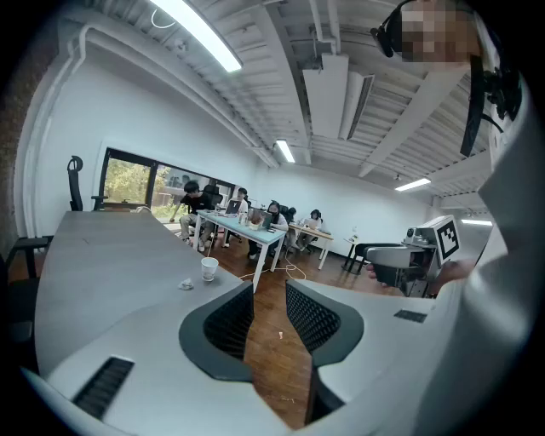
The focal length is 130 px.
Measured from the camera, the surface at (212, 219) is 158.6 centimeters away.
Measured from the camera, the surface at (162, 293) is 33.1 centimeters away.
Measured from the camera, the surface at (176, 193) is 231.8 centimeters away.
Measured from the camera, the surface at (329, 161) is 378.0 centimeters away.
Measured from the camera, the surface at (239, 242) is 292.6 centimeters away.
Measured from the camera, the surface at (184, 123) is 174.2 centimeters away.
